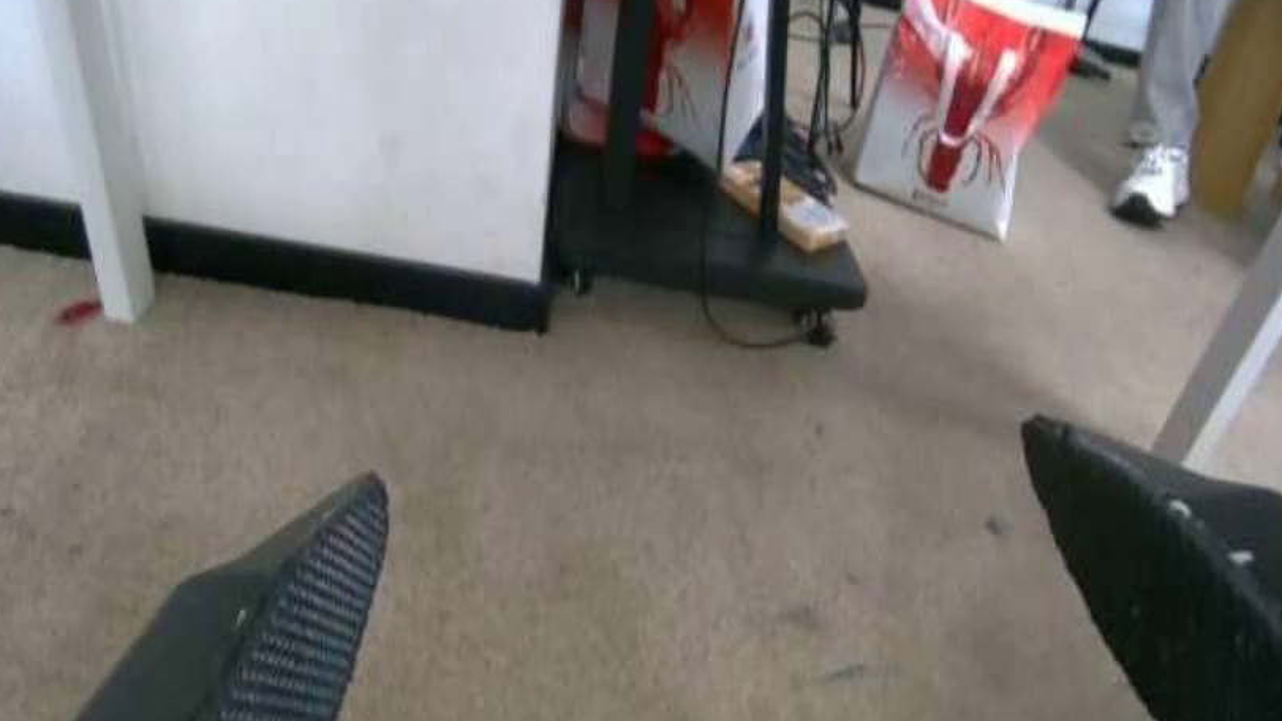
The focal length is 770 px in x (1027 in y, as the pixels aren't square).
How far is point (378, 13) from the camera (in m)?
0.762
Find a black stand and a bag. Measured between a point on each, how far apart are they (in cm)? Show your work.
Black stand: at (633, 218), depth ≈ 100.8 cm
Bag: at (976, 60), depth ≈ 130.8 cm
Difference across the image ≈ 64.5 cm
Depth difference = 130.8 - 100.8 = 30.0 cm
Straight-line distance = sqrt(difference across the image^2 + depth difference^2) = sqrt(64.5^2 + 30.0^2) = 71.1 cm
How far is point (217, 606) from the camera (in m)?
0.083
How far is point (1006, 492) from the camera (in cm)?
89.3
